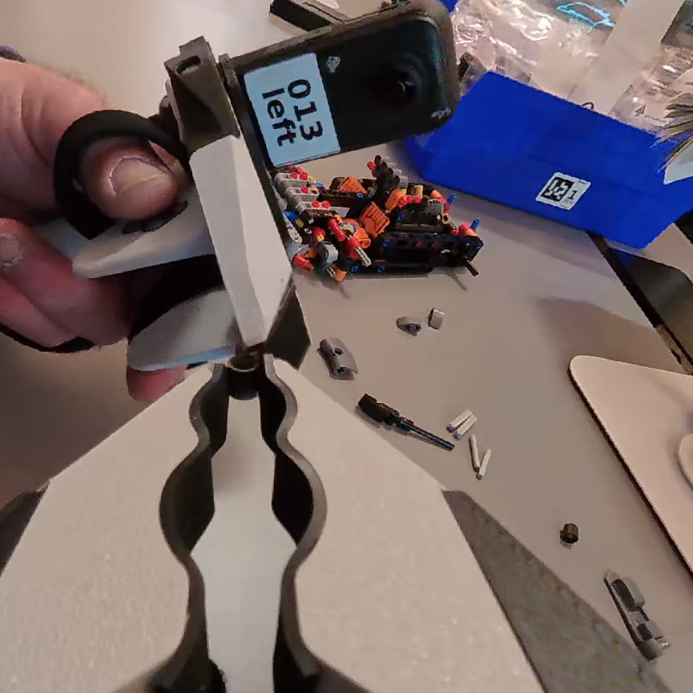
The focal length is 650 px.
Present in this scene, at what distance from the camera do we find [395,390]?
0.387m

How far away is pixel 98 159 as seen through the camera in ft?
0.628

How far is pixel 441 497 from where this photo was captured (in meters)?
0.096

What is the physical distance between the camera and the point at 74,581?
2.82 inches

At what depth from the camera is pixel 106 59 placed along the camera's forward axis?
54.8cm

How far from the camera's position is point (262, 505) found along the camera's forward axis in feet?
0.923

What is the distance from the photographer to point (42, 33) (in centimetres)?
53.5
